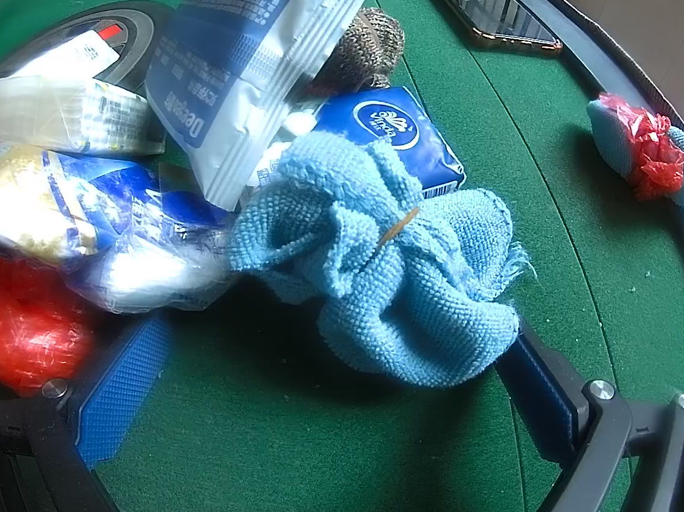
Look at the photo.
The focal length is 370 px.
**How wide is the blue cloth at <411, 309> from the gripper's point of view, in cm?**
About 4.2 cm, judging by the image.

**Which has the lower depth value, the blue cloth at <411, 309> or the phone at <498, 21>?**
Going with the blue cloth.

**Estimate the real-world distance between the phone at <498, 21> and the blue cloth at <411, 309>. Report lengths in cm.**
That's roughly 23.1 cm.

